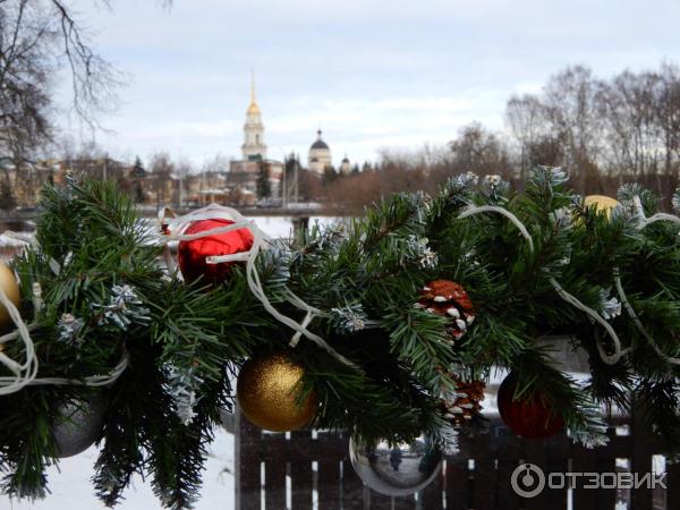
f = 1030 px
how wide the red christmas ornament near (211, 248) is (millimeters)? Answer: Somewhere near 53 millimetres.
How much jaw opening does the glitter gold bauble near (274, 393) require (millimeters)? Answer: Somewhere near 59 millimetres.
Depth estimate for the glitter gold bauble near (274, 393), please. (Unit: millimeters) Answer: 724 millimetres, roughly.
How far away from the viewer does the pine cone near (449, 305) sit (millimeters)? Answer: It's about 699 millimetres away.
